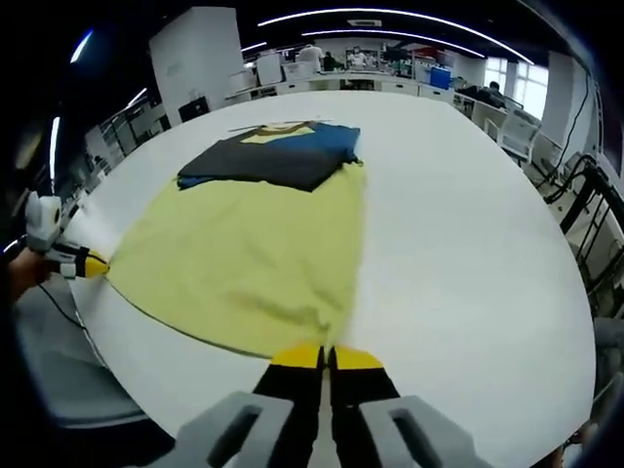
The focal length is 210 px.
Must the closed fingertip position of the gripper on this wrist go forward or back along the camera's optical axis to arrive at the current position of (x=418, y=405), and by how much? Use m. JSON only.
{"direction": "back", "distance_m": 0.077}

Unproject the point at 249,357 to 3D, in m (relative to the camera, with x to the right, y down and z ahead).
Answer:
(-0.050, 0.072, 0.120)

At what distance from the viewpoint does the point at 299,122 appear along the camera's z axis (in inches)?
16.40

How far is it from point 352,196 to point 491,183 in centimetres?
23.1

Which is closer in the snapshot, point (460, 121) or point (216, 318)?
point (216, 318)

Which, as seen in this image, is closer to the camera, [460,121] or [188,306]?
[188,306]

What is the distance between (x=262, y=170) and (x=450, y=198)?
9.84 inches

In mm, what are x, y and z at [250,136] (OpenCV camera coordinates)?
(-160, -251, 385)

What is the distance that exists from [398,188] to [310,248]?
0.128m

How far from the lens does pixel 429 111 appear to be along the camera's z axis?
0.496 m

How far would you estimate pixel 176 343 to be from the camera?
0.410 feet

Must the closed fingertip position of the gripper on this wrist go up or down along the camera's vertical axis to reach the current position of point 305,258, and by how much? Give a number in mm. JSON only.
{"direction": "up", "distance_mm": 48}

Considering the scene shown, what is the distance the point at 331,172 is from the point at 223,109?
1111mm

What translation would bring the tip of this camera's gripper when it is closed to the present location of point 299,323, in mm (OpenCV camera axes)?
(-26, -6, 4)

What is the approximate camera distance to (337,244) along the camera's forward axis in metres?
0.174

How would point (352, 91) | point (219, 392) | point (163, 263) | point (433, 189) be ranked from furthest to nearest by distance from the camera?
point (352, 91) > point (433, 189) > point (163, 263) > point (219, 392)

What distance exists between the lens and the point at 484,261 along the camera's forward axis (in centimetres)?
14.6

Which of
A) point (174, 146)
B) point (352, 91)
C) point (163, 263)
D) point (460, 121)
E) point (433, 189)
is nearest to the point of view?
point (163, 263)

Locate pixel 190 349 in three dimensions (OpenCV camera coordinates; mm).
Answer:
(-102, 77, 122)

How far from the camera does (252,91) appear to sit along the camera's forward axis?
181.7cm

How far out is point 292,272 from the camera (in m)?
0.160

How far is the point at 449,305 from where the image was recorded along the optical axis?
0.128 metres

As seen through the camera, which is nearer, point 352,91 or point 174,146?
point 174,146

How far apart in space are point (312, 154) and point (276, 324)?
24.0cm

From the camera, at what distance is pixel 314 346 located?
10.5cm

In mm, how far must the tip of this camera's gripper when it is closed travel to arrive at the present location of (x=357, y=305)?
24

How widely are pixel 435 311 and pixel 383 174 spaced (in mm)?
180
